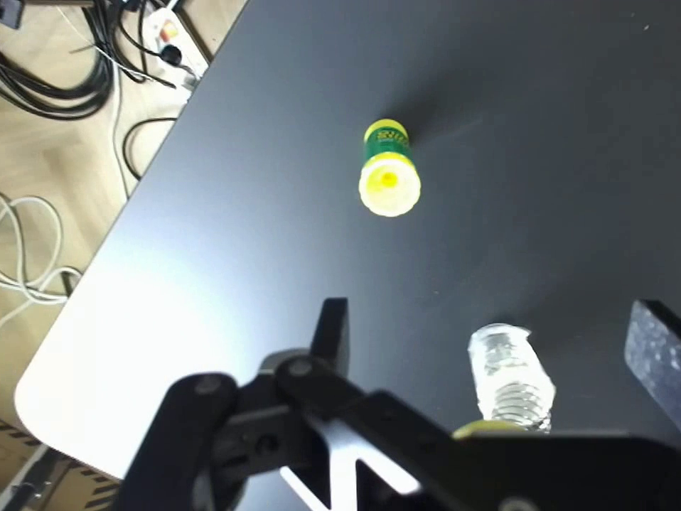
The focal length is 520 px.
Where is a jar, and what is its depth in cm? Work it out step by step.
Pixel: (509, 370)
Endpoints: (475, 386), (545, 373)
Apparent size = √((545 - 475)² + (386 - 373)²) = 71 px
Physical size ≈ 5.4 cm
Depth = focal length · physical size / apparent size = 520 · 5.4 / 71 = 39.5 cm
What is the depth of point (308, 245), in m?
0.405
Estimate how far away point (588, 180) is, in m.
0.392
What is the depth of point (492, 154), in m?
0.381
